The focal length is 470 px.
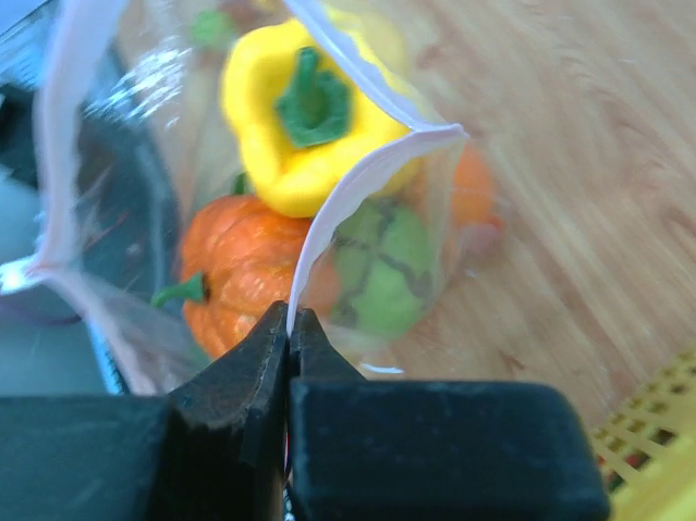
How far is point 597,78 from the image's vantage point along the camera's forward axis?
1.322ft

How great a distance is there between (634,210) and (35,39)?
69.8 centimetres

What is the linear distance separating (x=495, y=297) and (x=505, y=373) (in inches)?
2.33

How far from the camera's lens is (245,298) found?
0.175 metres

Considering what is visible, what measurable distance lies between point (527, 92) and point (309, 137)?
0.319 metres

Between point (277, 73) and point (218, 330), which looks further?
point (218, 330)

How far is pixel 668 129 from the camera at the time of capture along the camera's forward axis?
382mm

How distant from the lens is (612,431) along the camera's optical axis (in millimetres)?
290

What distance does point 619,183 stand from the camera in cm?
38.1

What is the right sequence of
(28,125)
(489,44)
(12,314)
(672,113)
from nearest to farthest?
(28,125), (672,113), (489,44), (12,314)

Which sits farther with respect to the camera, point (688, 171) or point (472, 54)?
point (472, 54)

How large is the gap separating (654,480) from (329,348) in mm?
157

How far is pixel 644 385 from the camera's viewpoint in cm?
34.5

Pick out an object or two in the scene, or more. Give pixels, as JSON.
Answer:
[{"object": "white zipper", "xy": [333, 218]}]

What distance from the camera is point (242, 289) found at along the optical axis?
17.6 centimetres

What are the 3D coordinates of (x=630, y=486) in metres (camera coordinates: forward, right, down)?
(0.195, 0.112, 0.091)

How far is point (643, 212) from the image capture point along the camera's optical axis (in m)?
0.373

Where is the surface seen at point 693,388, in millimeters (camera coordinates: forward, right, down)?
(240, 168, 63)
